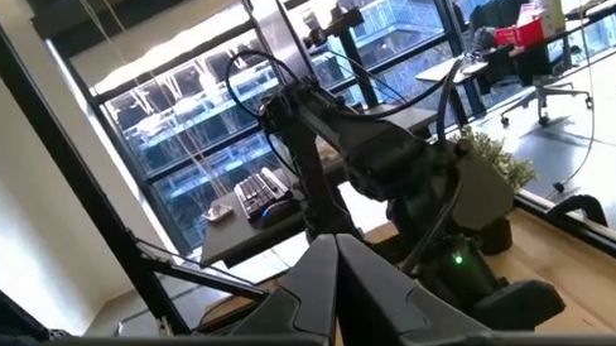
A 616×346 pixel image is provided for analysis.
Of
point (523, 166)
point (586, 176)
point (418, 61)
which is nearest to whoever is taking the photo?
point (523, 166)

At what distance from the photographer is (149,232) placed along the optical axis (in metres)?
3.463

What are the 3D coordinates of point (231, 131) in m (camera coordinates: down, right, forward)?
(-0.351, -0.658, 3.517)

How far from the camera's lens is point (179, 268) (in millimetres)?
791

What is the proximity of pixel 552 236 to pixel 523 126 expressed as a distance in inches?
128.85

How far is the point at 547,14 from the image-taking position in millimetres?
2474

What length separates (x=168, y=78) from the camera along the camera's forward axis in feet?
11.024

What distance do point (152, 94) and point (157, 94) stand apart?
0.135 ft

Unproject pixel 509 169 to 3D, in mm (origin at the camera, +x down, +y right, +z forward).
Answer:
(-5, 321, 657)

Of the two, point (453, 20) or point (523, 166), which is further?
point (453, 20)

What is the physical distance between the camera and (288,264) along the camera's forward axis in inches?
39.27

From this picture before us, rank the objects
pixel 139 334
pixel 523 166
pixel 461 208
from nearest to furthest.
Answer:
pixel 461 208
pixel 523 166
pixel 139 334

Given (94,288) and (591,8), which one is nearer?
(591,8)

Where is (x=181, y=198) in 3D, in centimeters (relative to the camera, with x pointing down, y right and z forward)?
(23.0, -112.4, 359.1)

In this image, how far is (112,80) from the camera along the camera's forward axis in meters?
3.297

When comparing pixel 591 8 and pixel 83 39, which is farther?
pixel 83 39

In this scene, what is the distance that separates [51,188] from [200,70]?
1.479 m

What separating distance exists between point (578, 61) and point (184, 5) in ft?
10.406

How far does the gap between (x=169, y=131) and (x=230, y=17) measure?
1.073 meters

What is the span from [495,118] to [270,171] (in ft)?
8.842

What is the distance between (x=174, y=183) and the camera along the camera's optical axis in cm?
355.7

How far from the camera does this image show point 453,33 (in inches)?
138.66

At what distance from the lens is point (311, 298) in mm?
69
